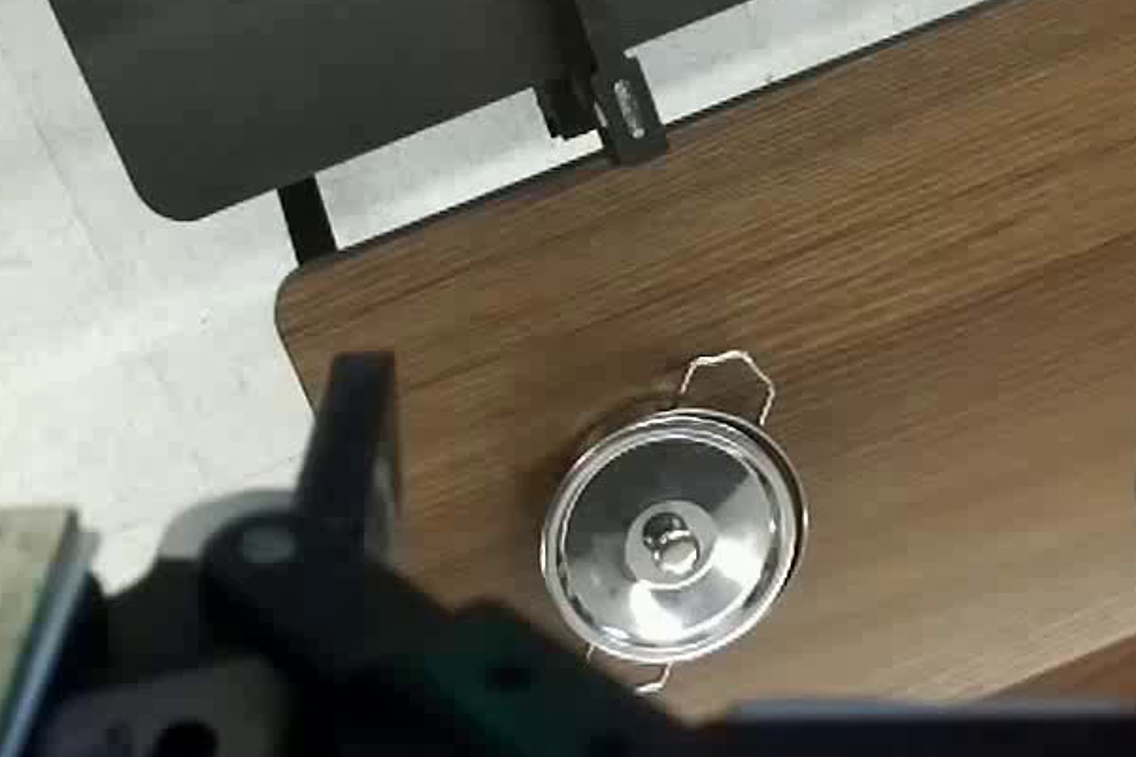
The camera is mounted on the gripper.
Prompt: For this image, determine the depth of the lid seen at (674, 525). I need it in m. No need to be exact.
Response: About 0.53 m.

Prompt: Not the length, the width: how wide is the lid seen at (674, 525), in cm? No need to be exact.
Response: About 10 cm.

